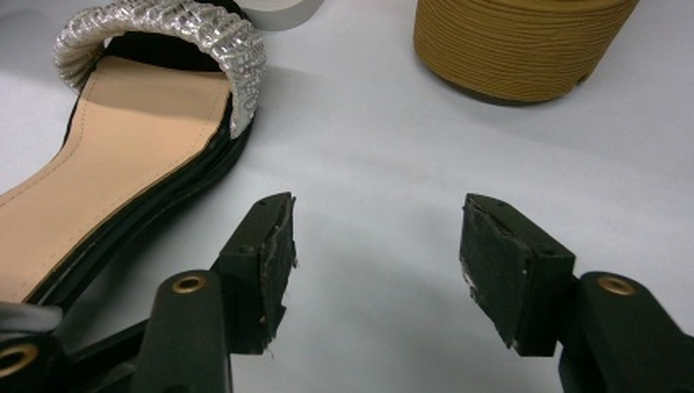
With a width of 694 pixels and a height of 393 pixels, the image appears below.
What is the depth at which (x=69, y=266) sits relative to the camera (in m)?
0.09

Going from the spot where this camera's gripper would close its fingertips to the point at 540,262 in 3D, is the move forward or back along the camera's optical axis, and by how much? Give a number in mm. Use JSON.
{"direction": "back", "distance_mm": 47}

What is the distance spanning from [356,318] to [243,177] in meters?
0.07

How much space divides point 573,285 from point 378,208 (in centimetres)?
7.8

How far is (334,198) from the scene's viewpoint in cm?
14.1

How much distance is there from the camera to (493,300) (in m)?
0.08

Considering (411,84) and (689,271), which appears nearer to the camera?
(689,271)

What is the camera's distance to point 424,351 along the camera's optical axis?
0.11m

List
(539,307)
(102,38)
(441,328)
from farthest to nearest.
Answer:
(102,38)
(441,328)
(539,307)

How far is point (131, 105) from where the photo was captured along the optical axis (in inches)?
6.06

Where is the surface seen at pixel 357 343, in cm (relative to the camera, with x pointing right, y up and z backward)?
(0.4, -4.7, -11.3)

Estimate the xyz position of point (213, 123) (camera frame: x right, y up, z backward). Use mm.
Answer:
(-54, 29, -143)

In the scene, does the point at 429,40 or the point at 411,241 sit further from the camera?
the point at 429,40

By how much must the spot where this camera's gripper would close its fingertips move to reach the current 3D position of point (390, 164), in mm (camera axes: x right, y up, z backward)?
(9, 20, -35)

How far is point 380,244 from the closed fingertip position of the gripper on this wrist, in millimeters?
21

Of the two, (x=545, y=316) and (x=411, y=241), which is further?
(x=411, y=241)

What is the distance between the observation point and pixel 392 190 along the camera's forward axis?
14.1cm

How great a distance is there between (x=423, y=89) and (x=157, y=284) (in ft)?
0.45

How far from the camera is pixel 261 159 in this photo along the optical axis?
0.15 metres

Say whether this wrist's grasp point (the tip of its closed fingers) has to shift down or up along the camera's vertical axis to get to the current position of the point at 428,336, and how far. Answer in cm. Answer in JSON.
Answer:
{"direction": "down", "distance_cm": 3.8}

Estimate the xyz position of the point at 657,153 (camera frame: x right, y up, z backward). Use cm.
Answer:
(12.3, 1.7, -14.0)

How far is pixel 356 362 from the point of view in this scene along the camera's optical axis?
0.11m

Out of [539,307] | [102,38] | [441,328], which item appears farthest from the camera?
[102,38]

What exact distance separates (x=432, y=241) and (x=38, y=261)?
0.387ft

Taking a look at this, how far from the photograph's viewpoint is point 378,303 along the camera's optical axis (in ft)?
0.39

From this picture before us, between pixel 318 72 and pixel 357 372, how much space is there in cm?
13.7

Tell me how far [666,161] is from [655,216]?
0.03 metres
